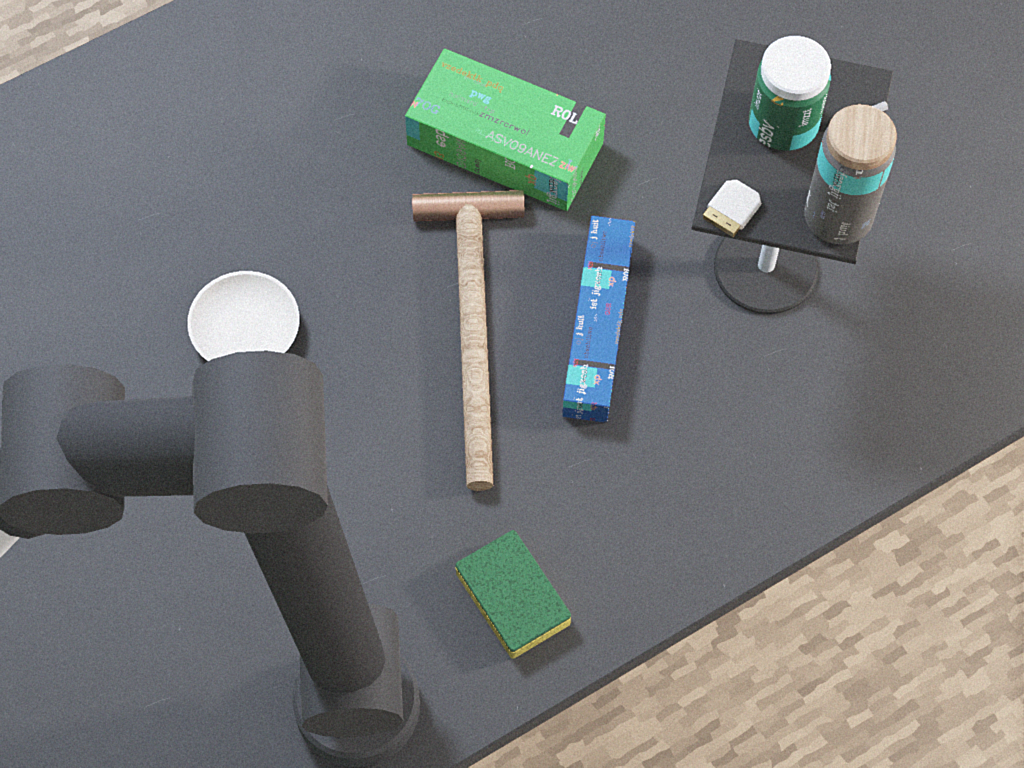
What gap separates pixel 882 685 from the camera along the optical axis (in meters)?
2.752

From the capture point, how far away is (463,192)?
217.0 cm

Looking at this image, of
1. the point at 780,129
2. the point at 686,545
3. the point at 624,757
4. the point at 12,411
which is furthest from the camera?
the point at 624,757

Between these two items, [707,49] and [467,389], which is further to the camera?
[707,49]

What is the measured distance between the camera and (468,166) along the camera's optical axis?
219.6cm

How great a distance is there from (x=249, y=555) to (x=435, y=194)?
40.8 centimetres

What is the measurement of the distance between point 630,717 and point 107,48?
106.0cm

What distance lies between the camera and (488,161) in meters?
2.169

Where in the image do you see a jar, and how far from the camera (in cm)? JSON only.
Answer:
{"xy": [790, 93], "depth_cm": 186.3}

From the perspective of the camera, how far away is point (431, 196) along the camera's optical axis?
2162mm

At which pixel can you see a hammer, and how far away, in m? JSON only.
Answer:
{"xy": [472, 310], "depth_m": 2.109}

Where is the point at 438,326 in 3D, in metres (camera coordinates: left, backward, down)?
(0.072, -2.130, -0.056)

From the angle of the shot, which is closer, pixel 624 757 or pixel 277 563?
pixel 277 563

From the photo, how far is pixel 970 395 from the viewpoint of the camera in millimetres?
2103

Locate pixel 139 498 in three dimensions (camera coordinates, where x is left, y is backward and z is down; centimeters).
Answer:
(34.9, -205.1, 10.7)

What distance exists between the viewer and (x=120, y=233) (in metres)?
2.171

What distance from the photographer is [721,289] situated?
2.146m

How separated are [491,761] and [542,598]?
77.3 centimetres

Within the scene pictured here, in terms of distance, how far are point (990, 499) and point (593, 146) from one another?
0.954 metres
